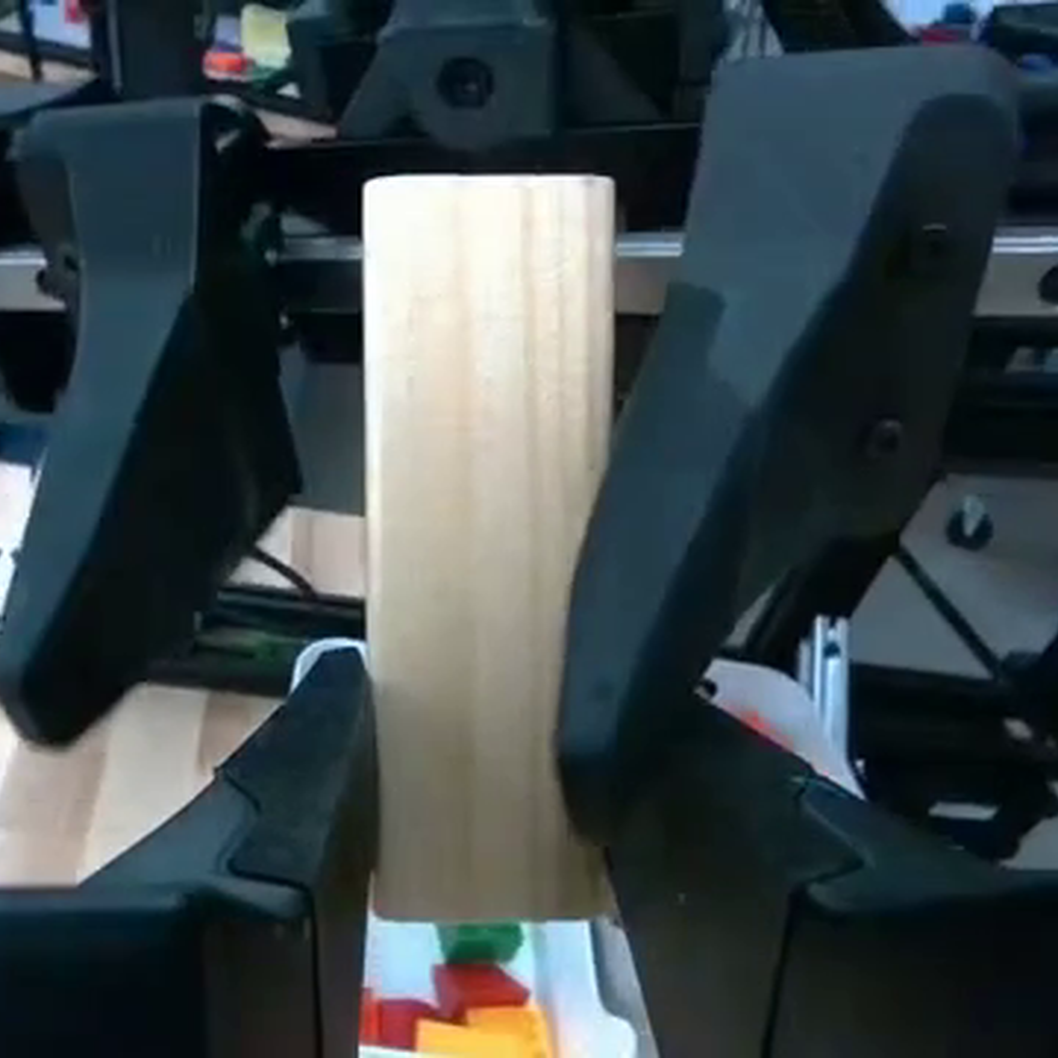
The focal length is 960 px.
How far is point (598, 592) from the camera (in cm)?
8.5
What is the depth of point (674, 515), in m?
0.084
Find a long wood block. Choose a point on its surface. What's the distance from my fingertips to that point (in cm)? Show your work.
Where the fingertips would meet: at (479, 705), depth ≈ 11.0 cm
Long wood block: at (486, 530), depth ≈ 9.5 cm
Forward = object depth − fingertip depth = 9.5 − 11.0 = -1.5 cm
Right of the fingertips ≈ -0.1 cm
Down from the fingertips ≈ -2.0 cm
Total distance = √(forward² + right² + down²) = √((-1.5)² + (-0.1)² + (-2.0)²) = 2.5 cm
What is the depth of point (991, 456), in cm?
13.1
